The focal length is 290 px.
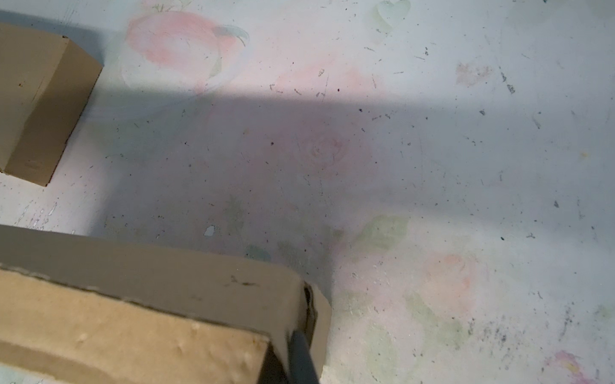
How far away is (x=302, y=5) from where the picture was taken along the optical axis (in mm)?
332

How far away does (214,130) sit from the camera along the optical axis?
1.035ft

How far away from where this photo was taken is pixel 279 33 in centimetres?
32.9

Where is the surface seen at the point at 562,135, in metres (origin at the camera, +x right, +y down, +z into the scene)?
(0.217, -0.047, 0.265)

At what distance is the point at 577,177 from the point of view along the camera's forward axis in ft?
0.84

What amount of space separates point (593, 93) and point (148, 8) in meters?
0.50

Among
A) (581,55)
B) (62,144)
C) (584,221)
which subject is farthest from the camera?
(62,144)

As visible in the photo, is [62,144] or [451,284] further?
[62,144]

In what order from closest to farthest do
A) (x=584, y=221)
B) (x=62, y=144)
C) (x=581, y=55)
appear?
(x=584, y=221)
(x=581, y=55)
(x=62, y=144)

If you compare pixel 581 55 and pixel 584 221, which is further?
pixel 581 55

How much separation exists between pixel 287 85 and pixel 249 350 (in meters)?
0.28

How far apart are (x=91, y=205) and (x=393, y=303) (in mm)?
341

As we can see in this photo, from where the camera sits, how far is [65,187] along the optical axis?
0.33 m

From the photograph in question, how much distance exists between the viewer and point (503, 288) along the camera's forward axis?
0.814 feet

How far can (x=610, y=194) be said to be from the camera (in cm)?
25.2

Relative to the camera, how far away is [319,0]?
0.33 metres

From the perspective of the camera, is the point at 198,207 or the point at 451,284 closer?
the point at 451,284

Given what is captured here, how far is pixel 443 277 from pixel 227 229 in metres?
0.20

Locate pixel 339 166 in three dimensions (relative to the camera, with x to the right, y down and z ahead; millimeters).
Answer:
(31, -23, 287)

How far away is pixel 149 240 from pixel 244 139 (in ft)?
0.47

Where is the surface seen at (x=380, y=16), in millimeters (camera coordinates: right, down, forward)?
(78, -179, 314)

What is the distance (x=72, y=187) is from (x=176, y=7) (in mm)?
254

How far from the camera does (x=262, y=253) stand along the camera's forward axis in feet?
0.92
